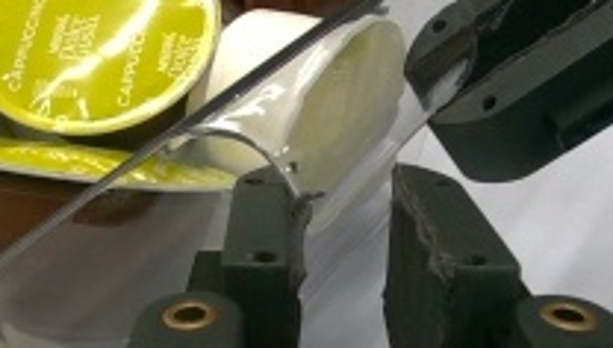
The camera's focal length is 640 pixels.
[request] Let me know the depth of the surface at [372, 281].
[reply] 0.198 m
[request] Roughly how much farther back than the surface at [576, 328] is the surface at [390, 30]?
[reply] 0.053 m
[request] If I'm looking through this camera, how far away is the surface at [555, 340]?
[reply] 0.062 m
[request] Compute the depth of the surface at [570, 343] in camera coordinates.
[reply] 0.062 m
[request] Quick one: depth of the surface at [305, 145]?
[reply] 0.107 m
